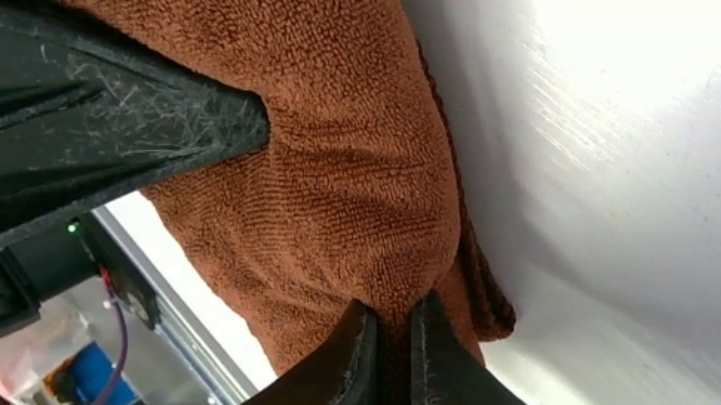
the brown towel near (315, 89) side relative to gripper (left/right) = Left.
